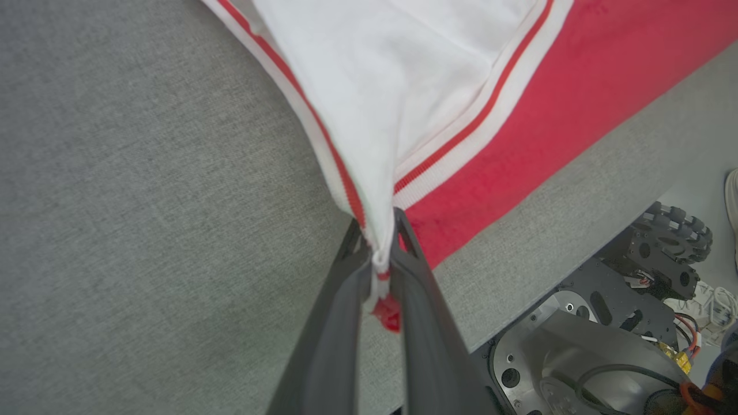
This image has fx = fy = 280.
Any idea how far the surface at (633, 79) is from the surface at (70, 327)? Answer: Measured in 3D, the distance from the surface at (633, 79) to the surface at (70, 327) is 32.9 centimetres.
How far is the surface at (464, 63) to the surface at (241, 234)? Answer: The real-world distance between the surface at (464, 63) and the surface at (241, 234) is approximately 13.6 centimetres.
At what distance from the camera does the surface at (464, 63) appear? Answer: In camera coordinates, the surface at (464, 63) has a depth of 14.1 centimetres.
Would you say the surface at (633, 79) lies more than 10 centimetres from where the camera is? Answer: yes
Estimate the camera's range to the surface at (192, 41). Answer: The z-distance from the camera to the surface at (192, 41) is 12.2 centimetres.
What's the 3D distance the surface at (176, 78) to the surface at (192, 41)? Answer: Going straight from the surface at (176, 78) to the surface at (192, 41) covers 1.8 centimetres.
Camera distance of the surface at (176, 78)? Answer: From the viewpoint of this photo, the surface at (176, 78) is 12.0 centimetres away.
